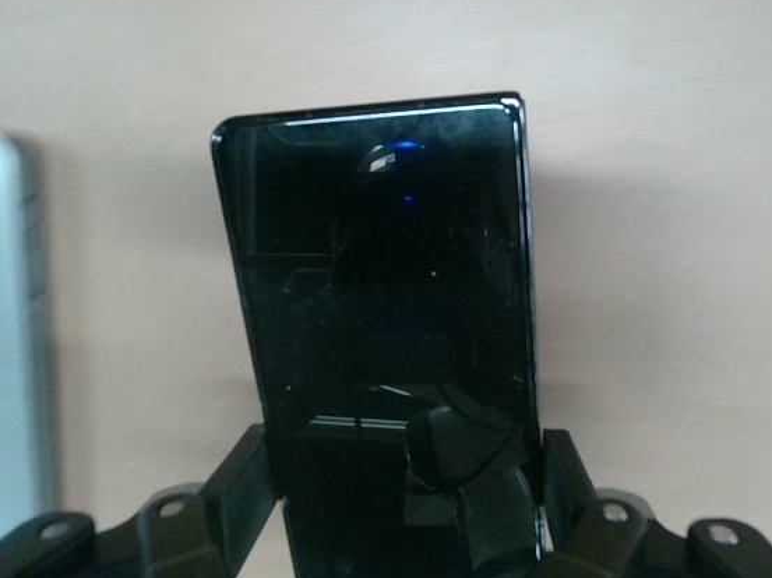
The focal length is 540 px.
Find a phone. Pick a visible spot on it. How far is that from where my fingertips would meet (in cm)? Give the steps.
Where the fingertips would meet: at (414, 448), depth: about 16.4 cm
Phone: at (377, 218), depth: about 11.5 cm
Ahead = object depth - fingertip depth = 11.5 - 16.4 = -4.9 cm
Right of the fingertips: about -0.5 cm
Down from the fingertips: about -6.7 cm
Straight-line distance = sqrt(ahead^2 + right^2 + down^2) = sqrt((-4.9)^2 + (-0.5)^2 + (-6.7)^2) = 8.3 cm
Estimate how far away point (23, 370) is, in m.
0.19
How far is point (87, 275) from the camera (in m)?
0.19
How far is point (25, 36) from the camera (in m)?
0.17
